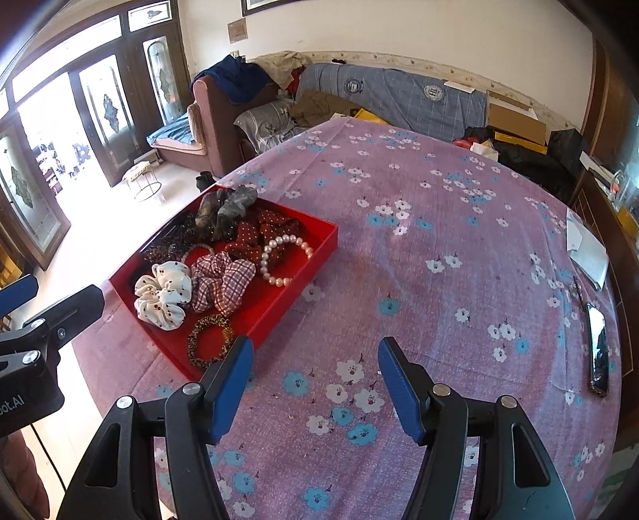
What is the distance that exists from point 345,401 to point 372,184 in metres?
0.35

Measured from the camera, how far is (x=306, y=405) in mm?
203

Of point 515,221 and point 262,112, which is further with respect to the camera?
point 262,112

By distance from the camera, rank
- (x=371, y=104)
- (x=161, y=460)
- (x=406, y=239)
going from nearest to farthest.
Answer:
1. (x=161, y=460)
2. (x=406, y=239)
3. (x=371, y=104)

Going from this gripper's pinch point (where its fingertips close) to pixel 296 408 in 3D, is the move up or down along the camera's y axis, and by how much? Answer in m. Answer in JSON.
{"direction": "down", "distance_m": 0.085}

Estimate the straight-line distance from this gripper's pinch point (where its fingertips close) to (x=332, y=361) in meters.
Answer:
0.11

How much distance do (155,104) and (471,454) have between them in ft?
13.12

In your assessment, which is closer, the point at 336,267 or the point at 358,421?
the point at 358,421

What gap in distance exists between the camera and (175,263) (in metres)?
0.26

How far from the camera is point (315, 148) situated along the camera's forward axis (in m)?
0.51

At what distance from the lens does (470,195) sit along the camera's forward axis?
39.5 centimetres

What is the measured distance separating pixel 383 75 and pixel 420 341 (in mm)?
1798

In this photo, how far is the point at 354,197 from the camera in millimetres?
386

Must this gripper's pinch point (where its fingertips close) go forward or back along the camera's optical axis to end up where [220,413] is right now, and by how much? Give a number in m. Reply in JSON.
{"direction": "back", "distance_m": 0.060}

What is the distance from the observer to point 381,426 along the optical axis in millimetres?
187

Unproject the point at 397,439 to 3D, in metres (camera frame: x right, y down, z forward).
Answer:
(0.073, 0.147, 0.176)

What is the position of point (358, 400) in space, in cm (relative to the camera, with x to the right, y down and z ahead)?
(3.9, 11.5, 20.3)

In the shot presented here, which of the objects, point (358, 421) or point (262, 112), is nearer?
point (358, 421)

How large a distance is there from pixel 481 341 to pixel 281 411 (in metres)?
0.23

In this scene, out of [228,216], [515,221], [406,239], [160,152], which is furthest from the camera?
[160,152]

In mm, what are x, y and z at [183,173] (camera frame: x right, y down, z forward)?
(-1361, -1052, 2110)

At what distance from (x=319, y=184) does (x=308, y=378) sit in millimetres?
325

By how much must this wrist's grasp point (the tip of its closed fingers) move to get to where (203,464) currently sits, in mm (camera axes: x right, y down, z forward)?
(-30, 11, -86)

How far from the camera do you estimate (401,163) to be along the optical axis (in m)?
0.46

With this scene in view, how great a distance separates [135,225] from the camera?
5.469ft

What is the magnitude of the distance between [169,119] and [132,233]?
85.78 inches

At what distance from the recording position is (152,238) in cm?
29.9
